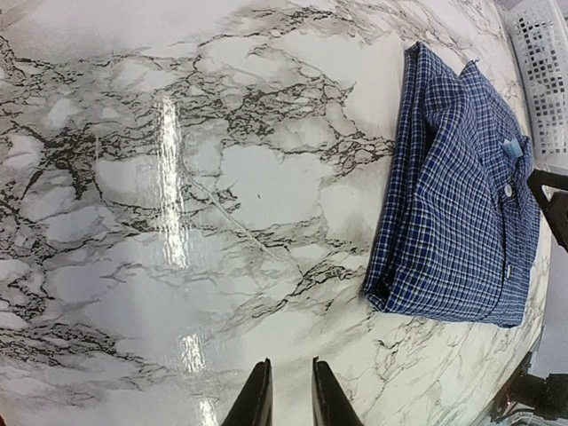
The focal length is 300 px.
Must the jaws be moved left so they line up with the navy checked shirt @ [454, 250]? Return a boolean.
False

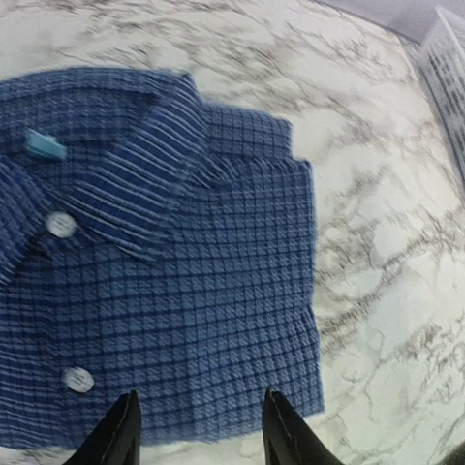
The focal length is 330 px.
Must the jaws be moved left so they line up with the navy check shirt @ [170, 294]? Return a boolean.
True

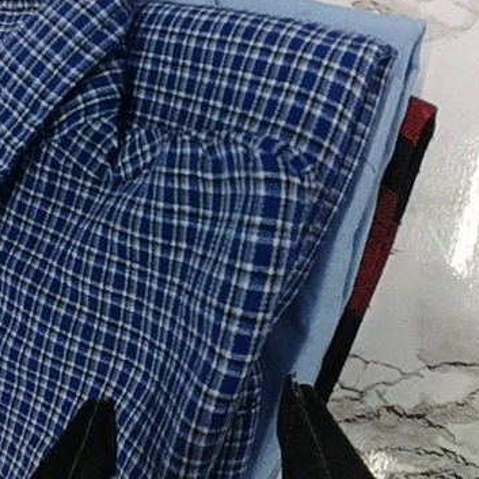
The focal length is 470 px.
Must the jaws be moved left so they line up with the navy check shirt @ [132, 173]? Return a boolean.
True

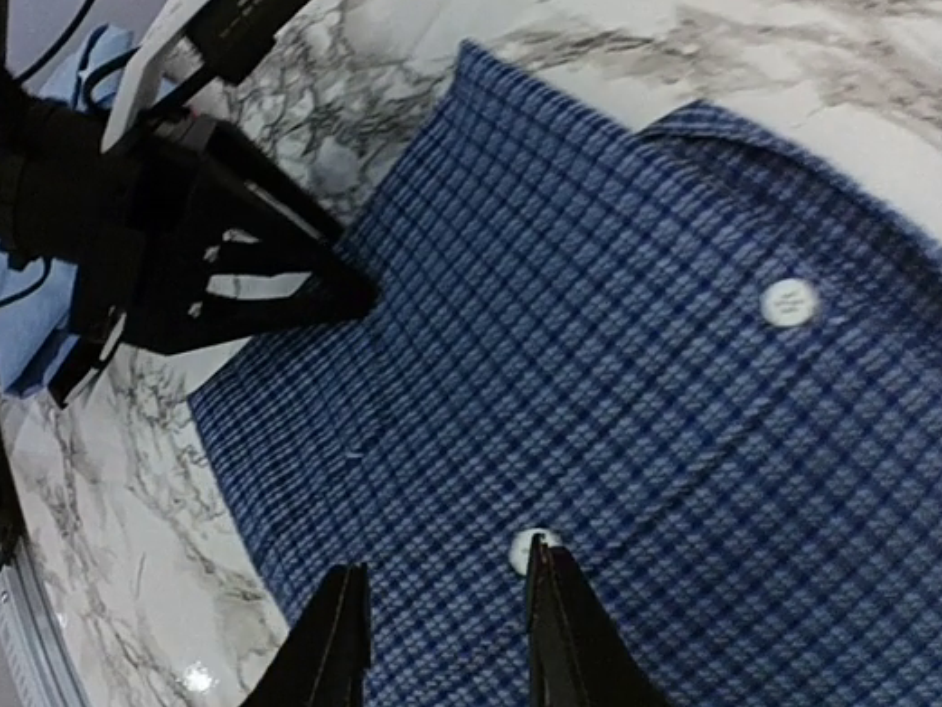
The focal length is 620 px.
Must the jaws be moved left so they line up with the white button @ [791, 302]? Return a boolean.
False

